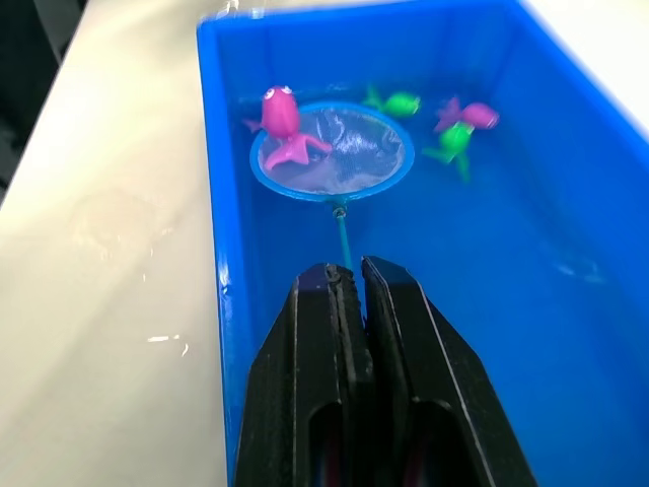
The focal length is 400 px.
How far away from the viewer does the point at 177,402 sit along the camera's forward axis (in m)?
0.189

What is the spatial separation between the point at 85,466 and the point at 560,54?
313 mm

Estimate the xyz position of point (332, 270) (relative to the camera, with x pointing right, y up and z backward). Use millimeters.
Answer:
(2, -6, -84)

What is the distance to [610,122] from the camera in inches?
7.36

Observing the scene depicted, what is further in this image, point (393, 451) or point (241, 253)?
point (241, 253)

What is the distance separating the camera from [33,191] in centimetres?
25.5

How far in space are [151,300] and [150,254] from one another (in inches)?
1.21

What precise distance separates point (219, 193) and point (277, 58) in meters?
0.121

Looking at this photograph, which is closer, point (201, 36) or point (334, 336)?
point (334, 336)

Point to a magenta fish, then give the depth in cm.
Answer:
(280, 122), 19.5 cm

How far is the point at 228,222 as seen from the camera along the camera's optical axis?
0.157 meters

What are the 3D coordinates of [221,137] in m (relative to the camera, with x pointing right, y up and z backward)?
(-0.050, 0.050, -0.192)

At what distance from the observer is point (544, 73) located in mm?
223

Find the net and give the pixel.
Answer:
(331, 149)

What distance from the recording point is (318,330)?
0.213ft

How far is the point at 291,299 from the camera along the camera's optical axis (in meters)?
0.072

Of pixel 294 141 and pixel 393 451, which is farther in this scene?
pixel 294 141

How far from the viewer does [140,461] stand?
17.5 cm
